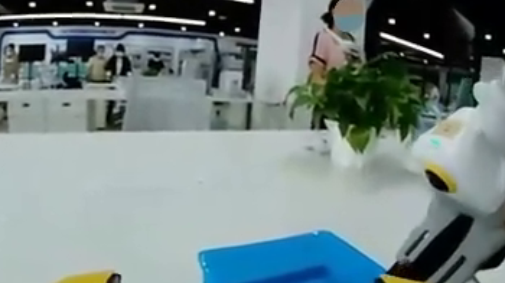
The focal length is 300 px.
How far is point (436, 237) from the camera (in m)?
0.184
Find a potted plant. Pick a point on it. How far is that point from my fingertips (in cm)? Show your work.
Where the fingertips would meet: at (257, 271), depth ~ 11.6 cm
Potted plant: at (364, 100), depth ~ 71.2 cm
Ahead = object depth - fingertip depth = 71.2 - 11.6 = 59.6 cm
Right of the fingertips ~ 28.2 cm
Down from the fingertips ~ -13.0 cm
Straight-line distance = sqrt(ahead**2 + right**2 + down**2) = sqrt(59.6**2 + 28.2**2 + (-13.0)**2) = 67.2 cm
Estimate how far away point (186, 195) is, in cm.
56.8
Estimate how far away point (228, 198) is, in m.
0.572
